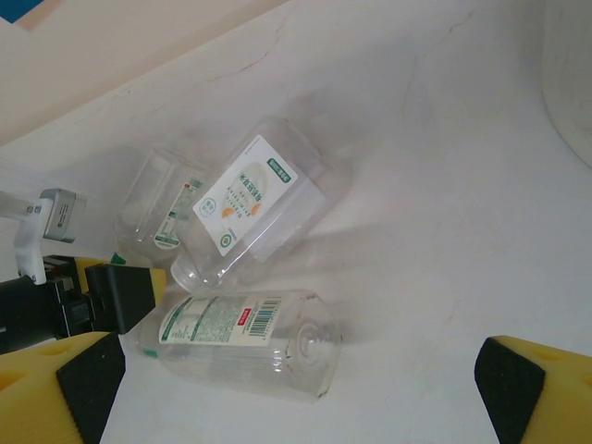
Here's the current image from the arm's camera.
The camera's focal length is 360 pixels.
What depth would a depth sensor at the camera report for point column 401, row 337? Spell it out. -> Twenty-six centimetres
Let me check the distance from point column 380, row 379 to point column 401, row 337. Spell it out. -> Three centimetres
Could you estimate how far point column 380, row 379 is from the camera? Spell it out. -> Twenty-five centimetres
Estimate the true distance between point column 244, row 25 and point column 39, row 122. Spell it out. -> Forty-one centimetres
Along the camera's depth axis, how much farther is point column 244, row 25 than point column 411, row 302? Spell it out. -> Sixteen centimetres
